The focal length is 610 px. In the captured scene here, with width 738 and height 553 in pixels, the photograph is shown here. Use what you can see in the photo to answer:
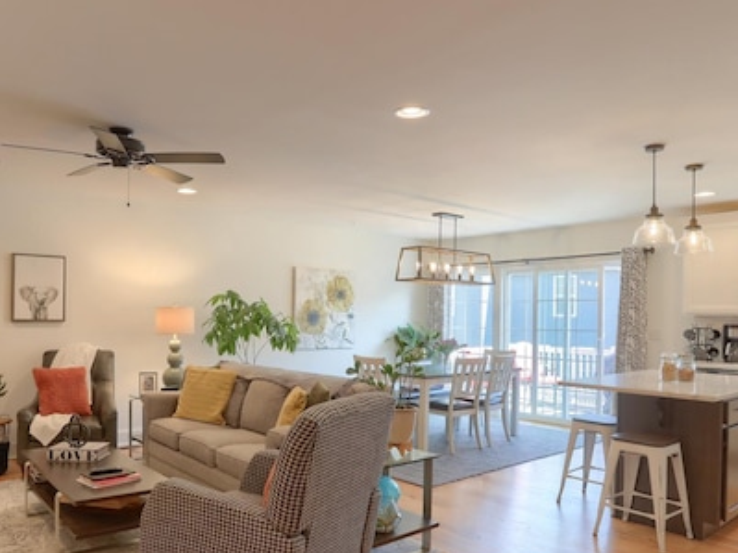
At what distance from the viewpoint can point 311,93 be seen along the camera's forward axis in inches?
120

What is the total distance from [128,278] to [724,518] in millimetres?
5194

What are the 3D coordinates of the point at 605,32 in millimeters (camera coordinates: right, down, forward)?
(886, -915, 2445)

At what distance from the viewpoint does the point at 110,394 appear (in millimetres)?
4941

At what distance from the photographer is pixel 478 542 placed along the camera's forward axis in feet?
11.6

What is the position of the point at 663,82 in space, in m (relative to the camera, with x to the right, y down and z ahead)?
(1.33, -0.87, 2.95)

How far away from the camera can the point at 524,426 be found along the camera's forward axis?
729 cm

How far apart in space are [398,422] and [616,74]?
231cm

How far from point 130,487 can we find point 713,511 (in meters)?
3.40

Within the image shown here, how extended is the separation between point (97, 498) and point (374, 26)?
255 centimetres

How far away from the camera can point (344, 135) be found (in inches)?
147

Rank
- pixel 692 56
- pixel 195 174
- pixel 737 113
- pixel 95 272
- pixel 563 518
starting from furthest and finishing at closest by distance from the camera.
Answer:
pixel 95 272, pixel 195 174, pixel 563 518, pixel 737 113, pixel 692 56

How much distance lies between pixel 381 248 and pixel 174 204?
3077 millimetres

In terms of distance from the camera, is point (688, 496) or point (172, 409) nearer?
point (688, 496)

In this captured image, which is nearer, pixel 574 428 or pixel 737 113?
pixel 737 113

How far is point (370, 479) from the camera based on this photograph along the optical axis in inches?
101

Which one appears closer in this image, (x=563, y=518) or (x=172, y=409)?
(x=563, y=518)

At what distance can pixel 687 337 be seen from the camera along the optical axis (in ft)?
20.4

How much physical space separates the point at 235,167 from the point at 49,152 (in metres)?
1.28

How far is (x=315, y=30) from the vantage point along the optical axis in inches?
94.4

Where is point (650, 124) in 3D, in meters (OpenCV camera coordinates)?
(1.54, -0.83, 3.55)

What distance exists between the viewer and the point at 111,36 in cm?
241

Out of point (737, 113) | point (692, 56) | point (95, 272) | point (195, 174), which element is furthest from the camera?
point (95, 272)
